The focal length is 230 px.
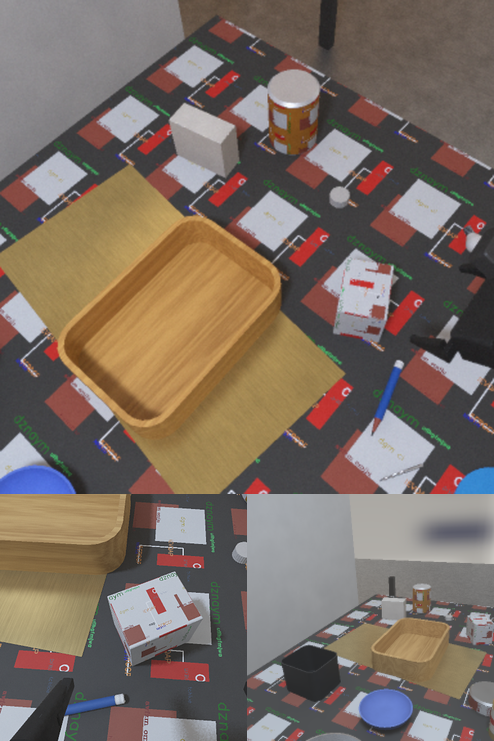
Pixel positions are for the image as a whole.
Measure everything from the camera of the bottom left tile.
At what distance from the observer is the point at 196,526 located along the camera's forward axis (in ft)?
1.149

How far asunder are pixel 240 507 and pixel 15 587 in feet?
1.185

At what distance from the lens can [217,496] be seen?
375mm

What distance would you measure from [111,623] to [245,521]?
0.875ft

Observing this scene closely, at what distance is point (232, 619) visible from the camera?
0.285 m

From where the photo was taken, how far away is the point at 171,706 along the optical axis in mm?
250

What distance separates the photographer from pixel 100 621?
0.296m

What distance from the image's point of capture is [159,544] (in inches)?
13.38

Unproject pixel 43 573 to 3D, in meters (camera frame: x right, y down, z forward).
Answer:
(-0.108, -0.059, 0.329)

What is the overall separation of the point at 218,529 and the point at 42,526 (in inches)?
10.49

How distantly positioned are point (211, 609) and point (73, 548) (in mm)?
186

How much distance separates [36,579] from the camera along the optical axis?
326 millimetres

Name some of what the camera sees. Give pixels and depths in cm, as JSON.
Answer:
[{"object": "pen", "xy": [95, 704], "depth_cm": 24.7}, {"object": "bin", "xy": [41, 515], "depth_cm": 36.9}, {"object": "cap", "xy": [243, 552], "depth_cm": 30.9}, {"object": "box", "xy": [154, 617], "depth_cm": 21.6}]

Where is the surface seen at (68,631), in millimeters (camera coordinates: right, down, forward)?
(-66, 17, 292)

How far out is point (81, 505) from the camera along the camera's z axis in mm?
374
